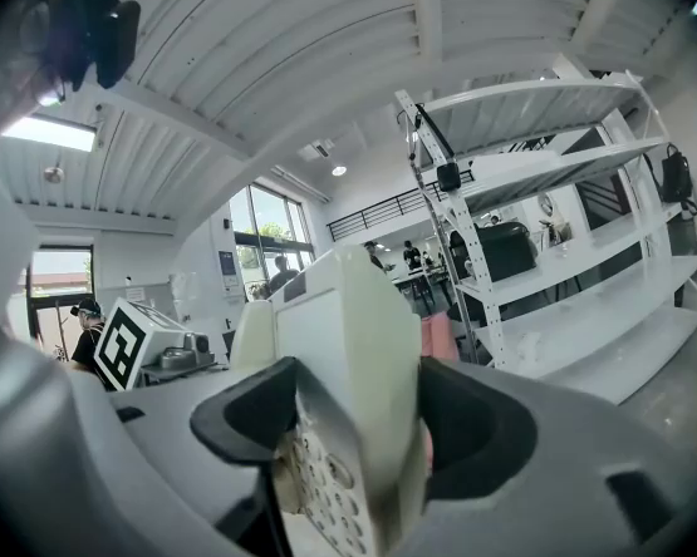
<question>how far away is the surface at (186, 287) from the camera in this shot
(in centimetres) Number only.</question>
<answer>220.9</answer>
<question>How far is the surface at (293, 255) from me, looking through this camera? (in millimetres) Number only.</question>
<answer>5757</answer>
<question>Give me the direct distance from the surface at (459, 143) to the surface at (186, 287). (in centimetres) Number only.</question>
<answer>340.5</answer>
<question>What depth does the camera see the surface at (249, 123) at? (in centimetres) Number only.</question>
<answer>132.7</answer>
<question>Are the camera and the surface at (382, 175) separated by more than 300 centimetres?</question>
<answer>Yes.</answer>
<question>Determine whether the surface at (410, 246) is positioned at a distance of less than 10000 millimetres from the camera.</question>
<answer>Yes.</answer>
